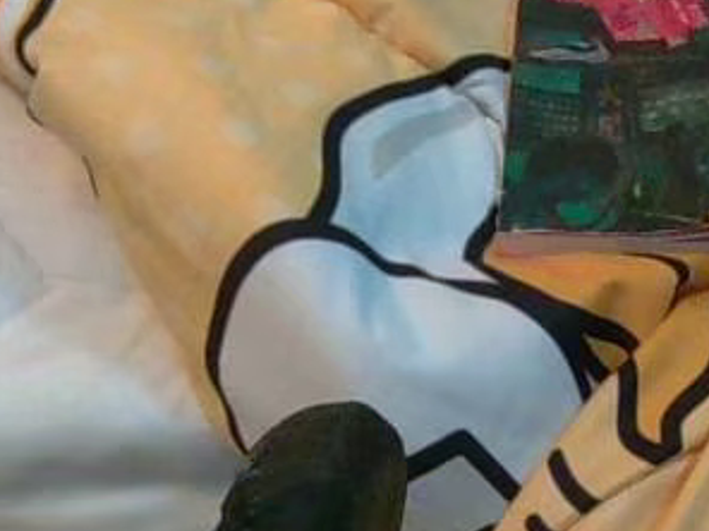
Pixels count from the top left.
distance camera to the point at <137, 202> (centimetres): 27.7
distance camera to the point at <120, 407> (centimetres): 30.1
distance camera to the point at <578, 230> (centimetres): 27.0
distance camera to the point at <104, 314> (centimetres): 31.3
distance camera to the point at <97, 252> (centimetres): 32.2
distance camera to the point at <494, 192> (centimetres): 28.2
